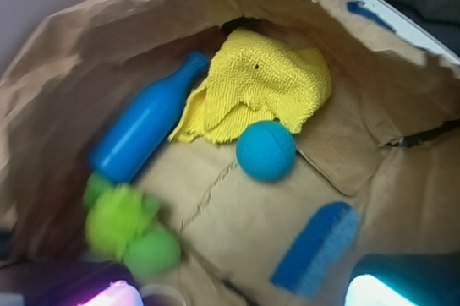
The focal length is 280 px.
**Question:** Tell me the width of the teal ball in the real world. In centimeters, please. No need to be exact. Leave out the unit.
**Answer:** 4

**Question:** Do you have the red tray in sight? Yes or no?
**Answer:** no

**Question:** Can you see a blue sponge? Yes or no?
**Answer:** yes

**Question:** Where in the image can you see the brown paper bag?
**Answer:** (45,84)

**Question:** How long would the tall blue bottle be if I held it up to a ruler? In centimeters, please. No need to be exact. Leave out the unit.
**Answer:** 11

